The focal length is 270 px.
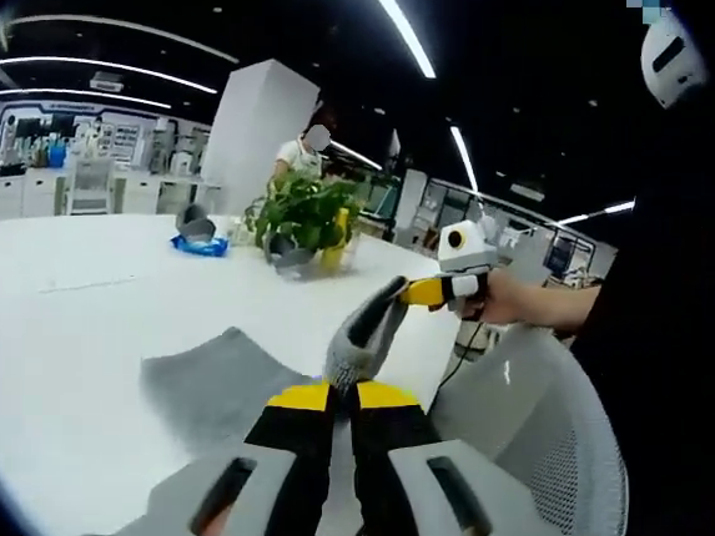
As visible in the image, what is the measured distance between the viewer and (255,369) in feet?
1.076

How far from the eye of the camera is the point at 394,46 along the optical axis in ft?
7.249

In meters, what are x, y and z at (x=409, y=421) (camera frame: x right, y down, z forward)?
(0.016, 0.048, 0.071)

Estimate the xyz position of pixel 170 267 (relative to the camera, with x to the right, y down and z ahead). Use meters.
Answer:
(-0.449, 0.002, 0.519)

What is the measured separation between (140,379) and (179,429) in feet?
0.290

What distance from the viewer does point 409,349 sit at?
523mm

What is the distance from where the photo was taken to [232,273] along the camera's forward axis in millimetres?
617

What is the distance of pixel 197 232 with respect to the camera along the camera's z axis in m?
0.630

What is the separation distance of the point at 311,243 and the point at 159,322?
48.3cm

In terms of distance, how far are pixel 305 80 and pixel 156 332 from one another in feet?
13.381

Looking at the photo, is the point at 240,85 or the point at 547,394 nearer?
the point at 547,394

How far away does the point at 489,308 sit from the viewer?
13.49 inches

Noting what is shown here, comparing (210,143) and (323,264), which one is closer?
(323,264)

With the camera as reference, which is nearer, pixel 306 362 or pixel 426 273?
pixel 306 362

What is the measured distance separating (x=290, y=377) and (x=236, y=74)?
14.707ft

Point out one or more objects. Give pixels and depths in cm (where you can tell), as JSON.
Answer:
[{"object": "grey towel", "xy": [214, 379], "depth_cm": 27.8}, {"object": "potted plant", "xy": [302, 213], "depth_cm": 76.7}, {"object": "mesh office chair", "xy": [529, 424]}, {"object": "grey bowl", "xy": [194, 215]}, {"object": "white table", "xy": [50, 344]}]

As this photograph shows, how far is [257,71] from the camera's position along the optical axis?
2725 millimetres

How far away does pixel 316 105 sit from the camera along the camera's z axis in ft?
11.797
